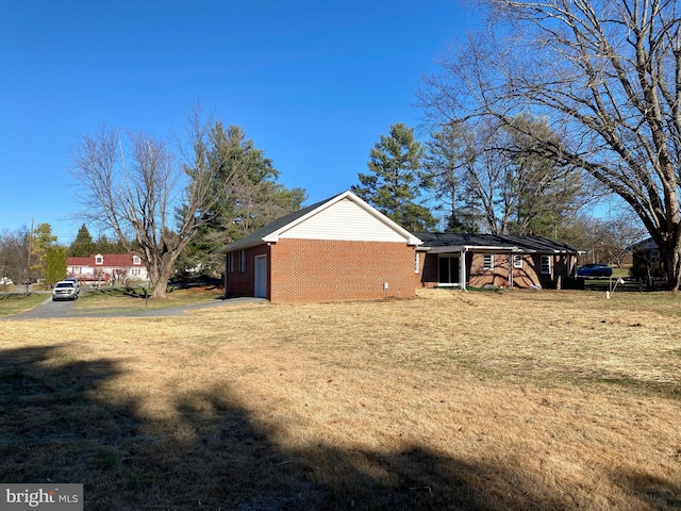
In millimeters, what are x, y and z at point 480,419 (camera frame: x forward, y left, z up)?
(5117, -1434, -1684)

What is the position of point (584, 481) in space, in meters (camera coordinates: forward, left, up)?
(3.65, -1.79, -1.65)

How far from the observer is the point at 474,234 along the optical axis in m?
37.4

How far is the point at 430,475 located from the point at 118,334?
10036mm

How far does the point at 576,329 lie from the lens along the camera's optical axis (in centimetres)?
1262

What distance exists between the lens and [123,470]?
380cm

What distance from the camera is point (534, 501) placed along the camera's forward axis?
11.0 feet

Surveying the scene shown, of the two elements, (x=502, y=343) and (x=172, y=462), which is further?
(x=502, y=343)

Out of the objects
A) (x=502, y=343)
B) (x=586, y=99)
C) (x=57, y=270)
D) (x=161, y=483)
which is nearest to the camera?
(x=161, y=483)

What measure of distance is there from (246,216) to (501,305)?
23768 mm

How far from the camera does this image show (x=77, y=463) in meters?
3.91

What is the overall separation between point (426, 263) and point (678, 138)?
1556 cm

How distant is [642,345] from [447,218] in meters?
42.5

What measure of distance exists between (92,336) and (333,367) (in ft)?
21.5

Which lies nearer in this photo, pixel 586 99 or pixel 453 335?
pixel 453 335

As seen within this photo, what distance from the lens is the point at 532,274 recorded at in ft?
113

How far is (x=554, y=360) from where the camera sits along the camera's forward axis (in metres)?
8.66

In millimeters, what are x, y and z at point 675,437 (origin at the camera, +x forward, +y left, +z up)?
(4625, -3099, -1680)

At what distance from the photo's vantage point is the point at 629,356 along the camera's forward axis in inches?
352

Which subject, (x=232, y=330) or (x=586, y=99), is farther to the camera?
(x=586, y=99)

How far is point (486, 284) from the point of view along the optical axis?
109ft

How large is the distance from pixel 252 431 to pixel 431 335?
7657 millimetres

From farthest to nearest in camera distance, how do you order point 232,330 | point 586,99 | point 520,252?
1. point 520,252
2. point 586,99
3. point 232,330
